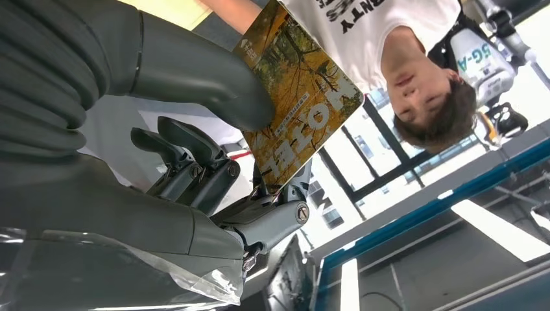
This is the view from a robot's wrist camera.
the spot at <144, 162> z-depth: 3.5 ft
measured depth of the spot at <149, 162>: 3.6 ft
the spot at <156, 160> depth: 3.7 ft
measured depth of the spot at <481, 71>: 5.5 ft
